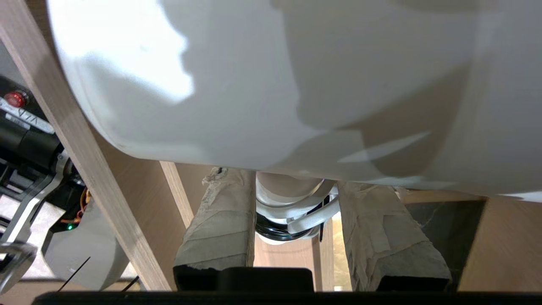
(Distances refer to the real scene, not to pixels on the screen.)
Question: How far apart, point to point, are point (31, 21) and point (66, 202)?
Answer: 53.4 cm

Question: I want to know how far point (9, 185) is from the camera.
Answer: 56.0 cm

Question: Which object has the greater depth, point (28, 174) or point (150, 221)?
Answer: Point (28, 174)

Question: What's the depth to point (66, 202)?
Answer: 59.5 cm

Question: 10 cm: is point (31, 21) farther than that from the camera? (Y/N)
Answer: Y

